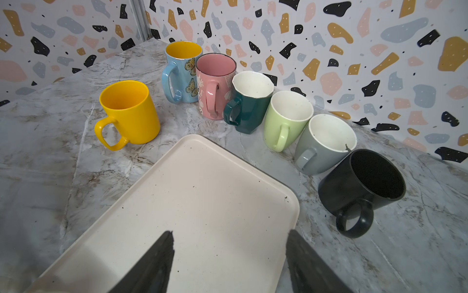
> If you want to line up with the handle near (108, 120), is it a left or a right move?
Left
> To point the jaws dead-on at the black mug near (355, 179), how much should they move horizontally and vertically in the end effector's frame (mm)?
Right: 186 mm; down: 64 mm
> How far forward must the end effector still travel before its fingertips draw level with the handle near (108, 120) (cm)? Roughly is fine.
Around 21 cm
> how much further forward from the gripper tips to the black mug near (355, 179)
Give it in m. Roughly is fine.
Around 0.13 m
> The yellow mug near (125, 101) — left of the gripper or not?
Yes
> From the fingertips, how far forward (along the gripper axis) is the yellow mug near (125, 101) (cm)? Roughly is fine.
Around 27 cm
